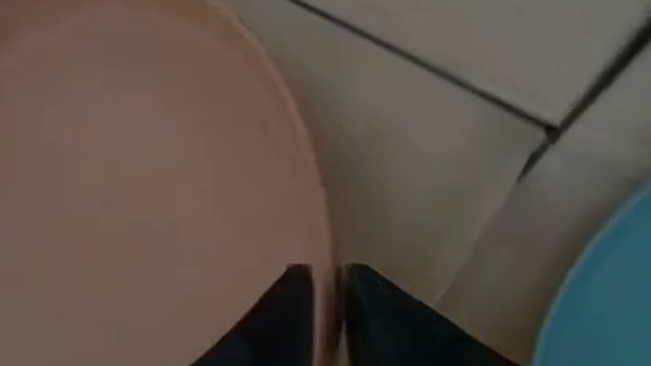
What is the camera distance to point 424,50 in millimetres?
194

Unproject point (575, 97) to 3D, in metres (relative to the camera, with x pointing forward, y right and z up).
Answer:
(0.183, 0.082, 0.028)

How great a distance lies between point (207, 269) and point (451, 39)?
0.12m

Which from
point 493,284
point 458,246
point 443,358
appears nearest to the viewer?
point 443,358

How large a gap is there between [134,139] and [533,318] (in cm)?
13.8

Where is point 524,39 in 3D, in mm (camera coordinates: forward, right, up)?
(189, 67, 49)

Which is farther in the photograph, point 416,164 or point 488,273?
point 488,273

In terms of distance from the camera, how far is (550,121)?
0.18m

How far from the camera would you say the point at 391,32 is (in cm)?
19.9

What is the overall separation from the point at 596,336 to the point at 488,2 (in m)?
0.12

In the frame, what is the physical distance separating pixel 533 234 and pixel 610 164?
3.3 cm

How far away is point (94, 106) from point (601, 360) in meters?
0.18

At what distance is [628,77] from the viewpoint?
181 mm

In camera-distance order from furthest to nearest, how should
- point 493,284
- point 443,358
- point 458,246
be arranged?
point 493,284
point 458,246
point 443,358

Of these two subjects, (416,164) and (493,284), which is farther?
(493,284)

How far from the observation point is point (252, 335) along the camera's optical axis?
7.2 cm

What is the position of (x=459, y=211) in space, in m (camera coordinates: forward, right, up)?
(0.147, 0.036, -0.008)

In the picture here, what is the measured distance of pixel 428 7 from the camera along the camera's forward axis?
19.8 centimetres

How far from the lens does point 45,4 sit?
0.16m

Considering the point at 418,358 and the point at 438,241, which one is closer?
the point at 418,358

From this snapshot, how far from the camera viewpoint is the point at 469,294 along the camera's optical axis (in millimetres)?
185

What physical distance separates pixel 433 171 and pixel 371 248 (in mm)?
26

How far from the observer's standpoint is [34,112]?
0.17 meters
